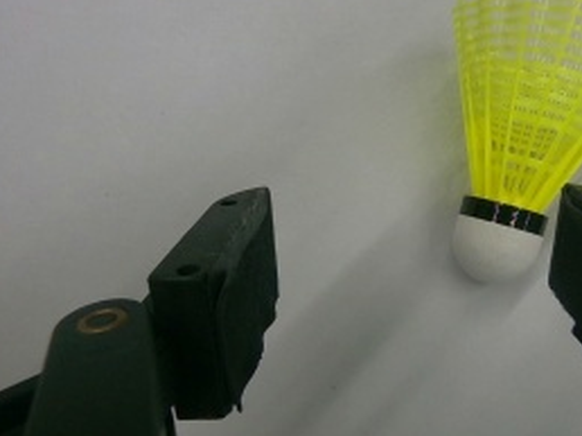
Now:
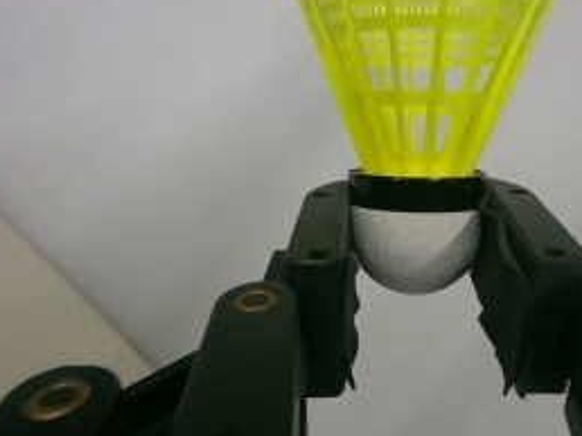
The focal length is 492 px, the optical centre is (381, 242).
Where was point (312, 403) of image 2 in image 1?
out of view
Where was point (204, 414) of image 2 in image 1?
on the gripper
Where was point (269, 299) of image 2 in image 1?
on the gripper
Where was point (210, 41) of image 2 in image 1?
out of view
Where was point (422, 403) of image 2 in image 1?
out of view
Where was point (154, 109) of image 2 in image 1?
out of view
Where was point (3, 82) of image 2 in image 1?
out of view
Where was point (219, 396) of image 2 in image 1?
on the gripper
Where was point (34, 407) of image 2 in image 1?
on the gripper
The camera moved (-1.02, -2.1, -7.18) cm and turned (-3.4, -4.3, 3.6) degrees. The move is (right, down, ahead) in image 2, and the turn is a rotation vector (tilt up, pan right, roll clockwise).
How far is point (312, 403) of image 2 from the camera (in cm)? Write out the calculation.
Match in image 1: out of view, so can't triangulate
Estimated depth ≈ 22.5 cm
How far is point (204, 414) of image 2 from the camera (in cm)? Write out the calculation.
Match in image 1: it moves with the camera, so can't triangulate
Estimated depth ≈ 5.6 cm
